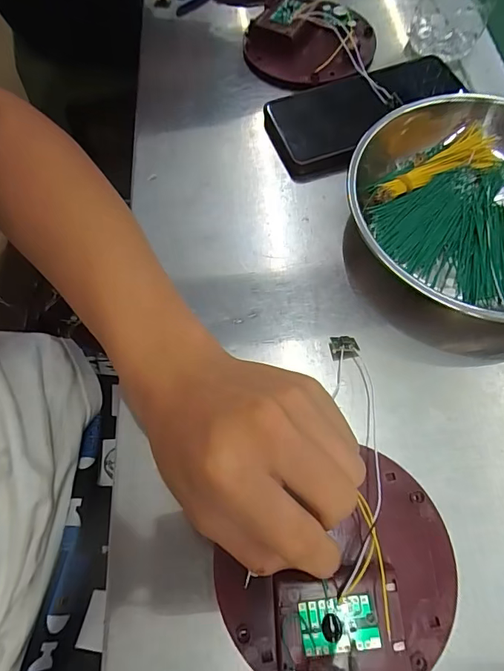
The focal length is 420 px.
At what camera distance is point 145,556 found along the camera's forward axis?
492mm

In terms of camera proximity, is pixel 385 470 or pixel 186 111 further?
pixel 186 111

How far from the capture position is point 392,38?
404 millimetres

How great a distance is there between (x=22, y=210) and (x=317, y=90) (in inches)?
9.99

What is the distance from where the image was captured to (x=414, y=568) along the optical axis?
21.5 cm

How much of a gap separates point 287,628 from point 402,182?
11.36 inches

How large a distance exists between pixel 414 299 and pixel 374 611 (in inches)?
8.47

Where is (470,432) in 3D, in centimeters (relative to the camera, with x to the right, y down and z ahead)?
(12.9, 5.7, 24.7)

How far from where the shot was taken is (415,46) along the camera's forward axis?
401mm

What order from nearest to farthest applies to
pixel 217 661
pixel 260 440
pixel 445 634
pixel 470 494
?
1. pixel 260 440
2. pixel 445 634
3. pixel 470 494
4. pixel 217 661

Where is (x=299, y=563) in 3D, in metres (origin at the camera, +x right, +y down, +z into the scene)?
(0.019, 0.092, 0.169)

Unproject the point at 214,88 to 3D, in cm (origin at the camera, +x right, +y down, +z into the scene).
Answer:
(-7.8, -51.7, 88.3)

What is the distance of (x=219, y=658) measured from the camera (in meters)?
0.422

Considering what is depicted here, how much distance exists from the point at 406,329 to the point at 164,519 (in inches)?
16.59

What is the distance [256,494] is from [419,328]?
222 mm

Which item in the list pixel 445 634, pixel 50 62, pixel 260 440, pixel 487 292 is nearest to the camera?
pixel 260 440

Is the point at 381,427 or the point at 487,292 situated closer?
the point at 381,427

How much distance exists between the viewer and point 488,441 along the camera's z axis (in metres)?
0.244

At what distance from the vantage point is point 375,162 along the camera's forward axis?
1.028 ft

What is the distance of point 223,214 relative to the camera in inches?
12.97

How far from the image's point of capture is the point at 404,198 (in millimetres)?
308

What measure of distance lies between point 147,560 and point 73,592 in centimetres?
18.7
